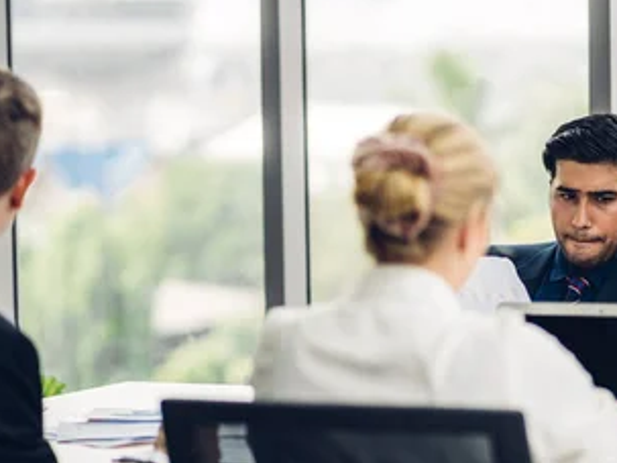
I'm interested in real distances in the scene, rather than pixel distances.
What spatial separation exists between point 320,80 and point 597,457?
260 centimetres

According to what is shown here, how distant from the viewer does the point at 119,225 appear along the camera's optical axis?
4732 millimetres

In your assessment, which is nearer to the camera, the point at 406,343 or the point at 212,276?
the point at 406,343

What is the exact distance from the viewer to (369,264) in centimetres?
201

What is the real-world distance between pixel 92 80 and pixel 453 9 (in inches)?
44.1

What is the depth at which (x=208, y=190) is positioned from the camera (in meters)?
4.60

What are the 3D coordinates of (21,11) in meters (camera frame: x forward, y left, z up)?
(4.85, 0.84, 0.65)

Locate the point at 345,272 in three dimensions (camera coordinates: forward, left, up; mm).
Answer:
(4521, -102, -113)

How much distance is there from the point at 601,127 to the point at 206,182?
151 cm

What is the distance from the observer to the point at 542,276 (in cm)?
352

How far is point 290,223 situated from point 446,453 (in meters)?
2.76

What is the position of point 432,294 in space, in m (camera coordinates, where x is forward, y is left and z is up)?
(1.93, -0.15, -0.08)

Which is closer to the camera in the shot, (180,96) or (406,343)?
(406,343)

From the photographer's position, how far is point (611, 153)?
338cm

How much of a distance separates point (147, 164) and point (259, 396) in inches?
107

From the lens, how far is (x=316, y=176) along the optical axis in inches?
177

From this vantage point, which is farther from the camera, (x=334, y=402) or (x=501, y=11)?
(x=501, y=11)

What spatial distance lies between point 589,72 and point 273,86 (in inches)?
34.4

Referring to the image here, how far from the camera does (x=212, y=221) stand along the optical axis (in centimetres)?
461

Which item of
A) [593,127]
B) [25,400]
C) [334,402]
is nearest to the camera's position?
[334,402]

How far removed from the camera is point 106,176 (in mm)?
4736

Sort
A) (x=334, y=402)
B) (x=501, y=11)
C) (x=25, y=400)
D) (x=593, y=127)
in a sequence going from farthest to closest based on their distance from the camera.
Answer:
(x=501, y=11), (x=593, y=127), (x=25, y=400), (x=334, y=402)

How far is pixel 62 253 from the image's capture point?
483 cm
